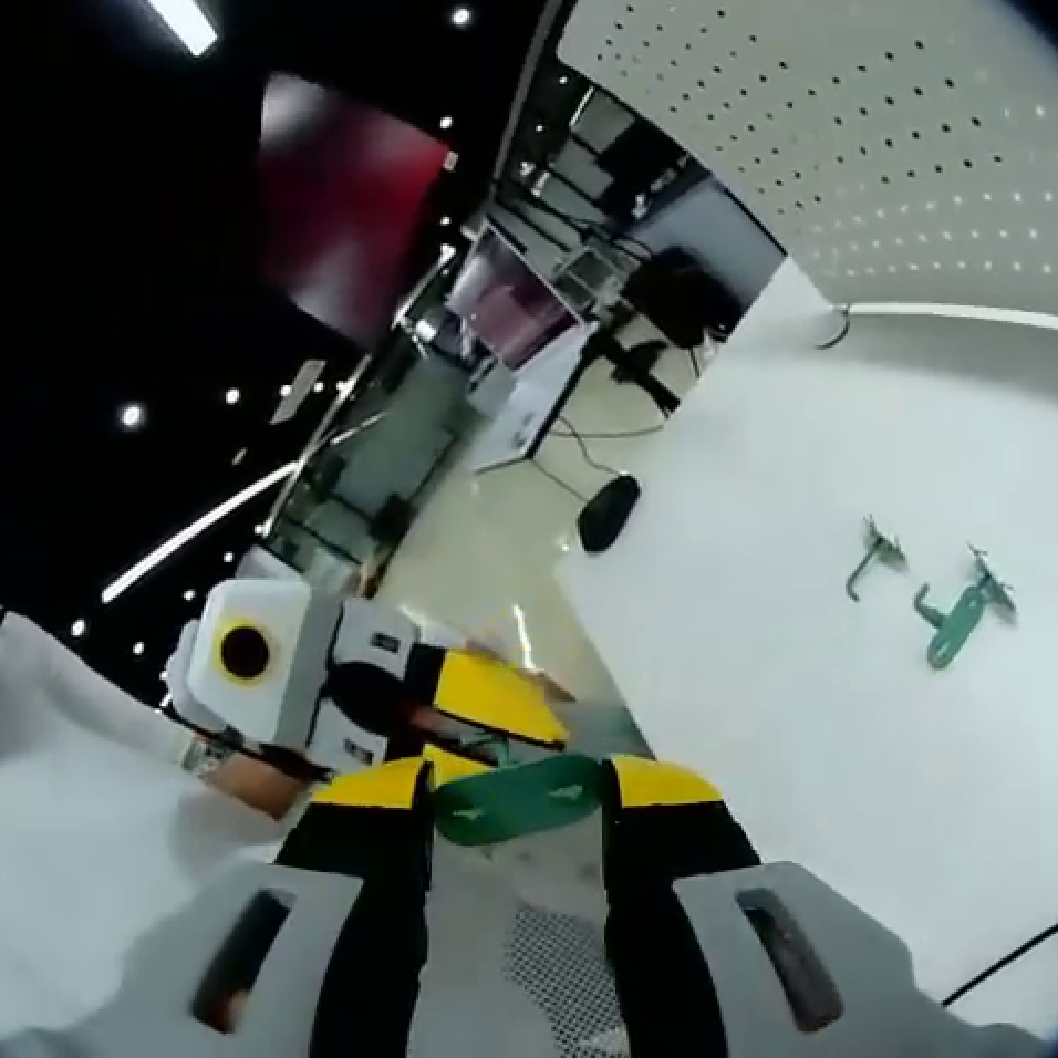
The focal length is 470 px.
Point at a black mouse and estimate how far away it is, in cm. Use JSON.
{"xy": [605, 514], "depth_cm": 51.3}
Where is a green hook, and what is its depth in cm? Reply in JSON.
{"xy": [886, 550], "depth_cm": 21.7}
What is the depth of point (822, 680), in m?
0.216
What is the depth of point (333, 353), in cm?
476.0
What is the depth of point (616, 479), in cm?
53.5
